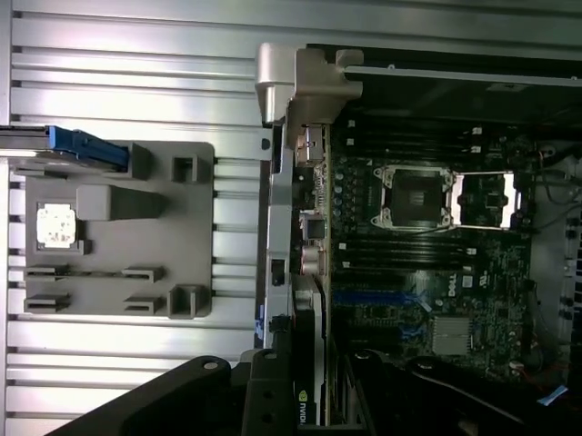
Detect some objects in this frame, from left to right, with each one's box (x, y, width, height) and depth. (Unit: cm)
silver CPU chip: [36, 203, 40, 46]; 40.3 cm
green computer motherboard: [325, 111, 210, 269]; 41.3 cm
silver CPU chip: [432, 316, 38, 40]; 41.4 cm

